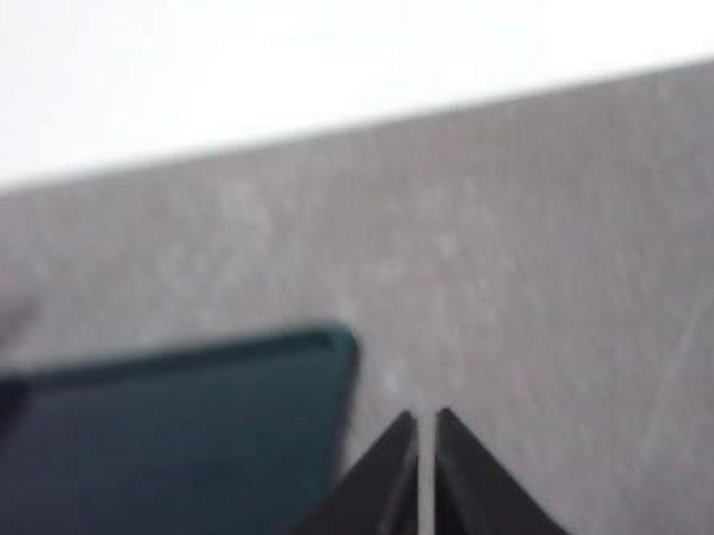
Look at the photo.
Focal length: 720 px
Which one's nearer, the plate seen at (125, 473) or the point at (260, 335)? plate seen at (125, 473)
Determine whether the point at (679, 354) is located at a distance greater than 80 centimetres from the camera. nope
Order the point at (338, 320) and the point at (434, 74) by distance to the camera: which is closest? point at (338, 320)
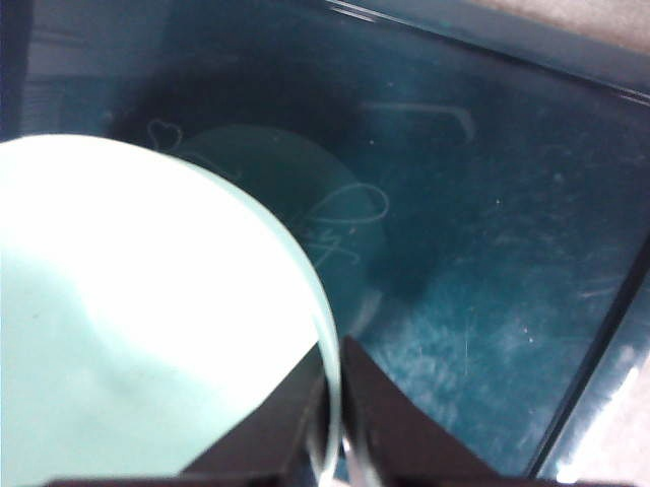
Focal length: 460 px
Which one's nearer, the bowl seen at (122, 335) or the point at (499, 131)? point at (499, 131)
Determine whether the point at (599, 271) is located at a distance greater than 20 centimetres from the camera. nope
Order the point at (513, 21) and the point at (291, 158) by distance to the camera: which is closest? point at (513, 21)
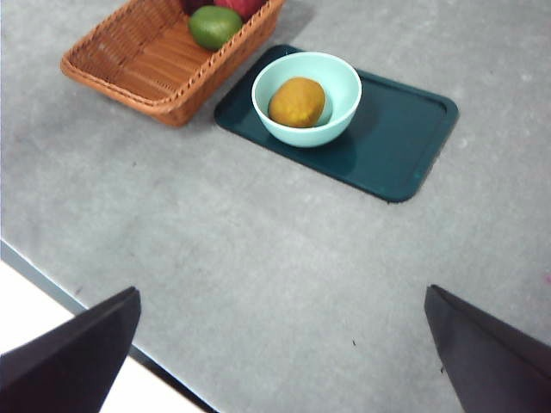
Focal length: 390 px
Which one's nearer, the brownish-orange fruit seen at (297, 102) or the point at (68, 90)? brownish-orange fruit seen at (297, 102)
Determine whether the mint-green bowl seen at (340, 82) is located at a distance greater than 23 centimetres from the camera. yep
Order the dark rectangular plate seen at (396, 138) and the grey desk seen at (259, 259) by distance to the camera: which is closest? grey desk
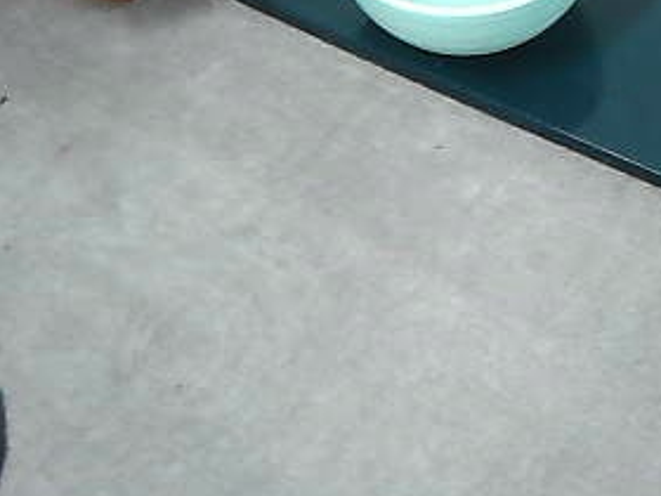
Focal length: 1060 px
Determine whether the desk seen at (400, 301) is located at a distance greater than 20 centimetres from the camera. yep
